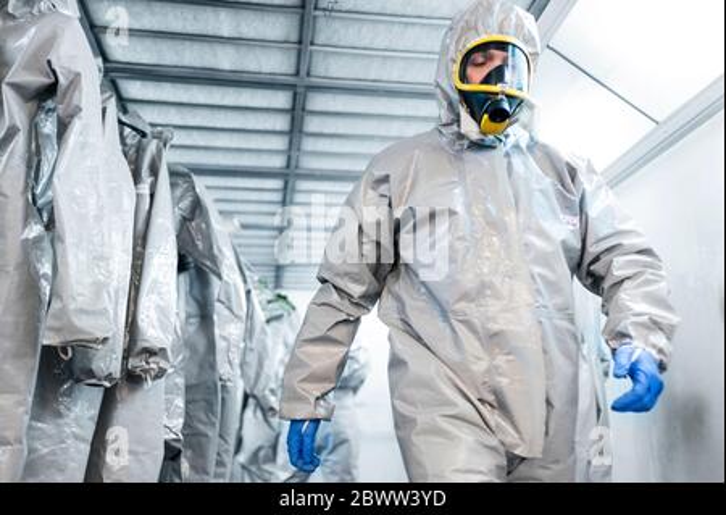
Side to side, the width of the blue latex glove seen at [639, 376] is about 0.1 meters.
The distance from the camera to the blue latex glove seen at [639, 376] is 1.9 meters.
